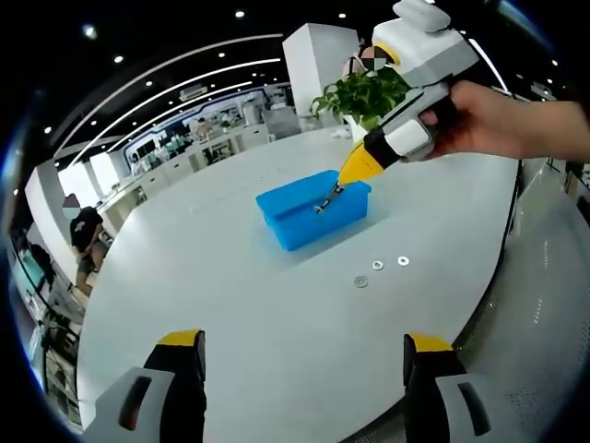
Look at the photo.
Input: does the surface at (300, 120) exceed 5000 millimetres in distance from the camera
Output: Nope.
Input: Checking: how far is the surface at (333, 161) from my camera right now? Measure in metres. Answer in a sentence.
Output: The estimated depth of the surface at (333, 161) from the camera is 0.571 metres.
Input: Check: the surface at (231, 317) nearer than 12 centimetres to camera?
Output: Nope.
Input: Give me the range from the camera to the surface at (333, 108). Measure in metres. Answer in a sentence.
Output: The surface at (333, 108) has a depth from the camera of 0.649 metres.
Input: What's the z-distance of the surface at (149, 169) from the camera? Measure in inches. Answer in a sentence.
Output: The distance between the lens and the surface at (149, 169) is 129.3 inches.
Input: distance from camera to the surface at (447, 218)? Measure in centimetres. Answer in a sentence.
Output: The surface at (447, 218) has a depth from the camera of 28.6 centimetres.
